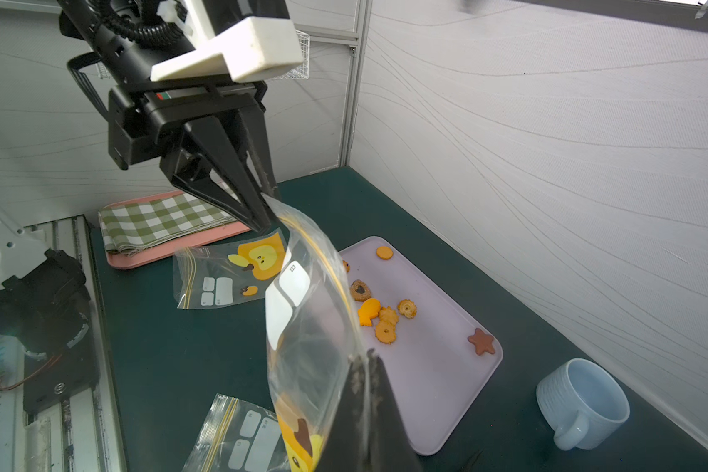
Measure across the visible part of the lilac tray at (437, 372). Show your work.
True size: about 39.0 cm
Opposite edges: (385, 239), (464, 414)
Size in the image = sqrt((464 - 385)^2 + (414 - 239)^2) = 192 px
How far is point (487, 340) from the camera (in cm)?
57.1
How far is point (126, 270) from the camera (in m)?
0.54
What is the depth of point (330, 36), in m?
0.81
